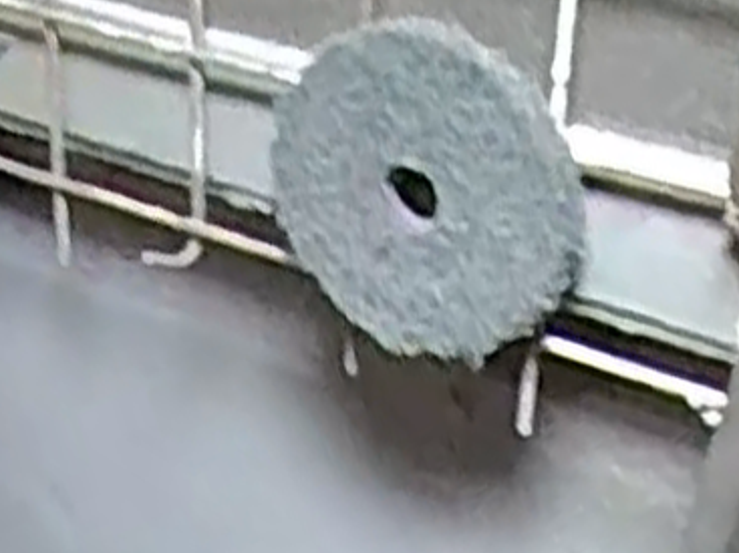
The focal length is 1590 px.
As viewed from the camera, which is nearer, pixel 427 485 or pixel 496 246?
pixel 496 246

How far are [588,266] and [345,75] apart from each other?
0.259 feet

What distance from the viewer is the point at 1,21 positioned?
0.487 meters

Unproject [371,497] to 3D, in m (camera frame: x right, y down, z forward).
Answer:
(0.001, 0.079, 0.565)

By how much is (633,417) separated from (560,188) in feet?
0.397

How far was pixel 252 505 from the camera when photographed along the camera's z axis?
0.610m

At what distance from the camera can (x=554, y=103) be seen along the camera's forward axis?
1.300 ft

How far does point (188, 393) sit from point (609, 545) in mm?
179

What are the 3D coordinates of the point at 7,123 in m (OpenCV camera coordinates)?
(-0.119, -0.050, 0.519)

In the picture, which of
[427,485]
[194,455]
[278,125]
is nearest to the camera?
[278,125]

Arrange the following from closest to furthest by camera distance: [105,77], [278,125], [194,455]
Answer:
1. [278,125]
2. [105,77]
3. [194,455]

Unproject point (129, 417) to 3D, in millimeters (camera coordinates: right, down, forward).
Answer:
(-93, 55, 612)

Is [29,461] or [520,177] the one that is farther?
[29,461]

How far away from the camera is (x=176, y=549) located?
637 millimetres

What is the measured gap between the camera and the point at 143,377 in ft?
1.950

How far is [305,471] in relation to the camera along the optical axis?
0.583 meters

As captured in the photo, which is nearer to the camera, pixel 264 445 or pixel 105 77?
pixel 105 77

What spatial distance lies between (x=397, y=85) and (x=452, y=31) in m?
0.021

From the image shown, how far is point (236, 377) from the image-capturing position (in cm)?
57.7

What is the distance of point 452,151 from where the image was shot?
15.62 inches

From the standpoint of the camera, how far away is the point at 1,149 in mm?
526

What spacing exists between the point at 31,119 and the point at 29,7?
42mm

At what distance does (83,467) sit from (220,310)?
12.2 cm
